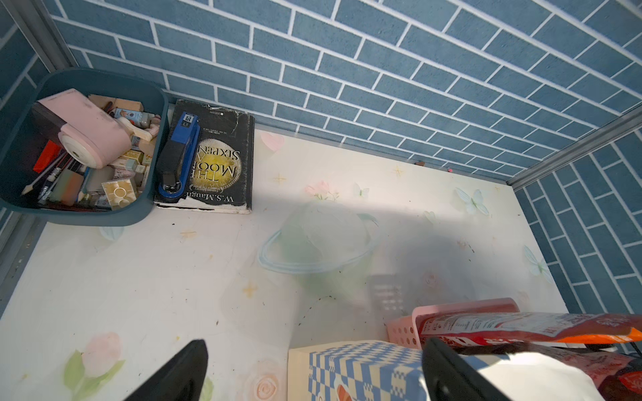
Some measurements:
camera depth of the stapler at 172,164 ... 0.334m
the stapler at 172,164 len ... 0.152m
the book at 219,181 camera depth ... 0.404m
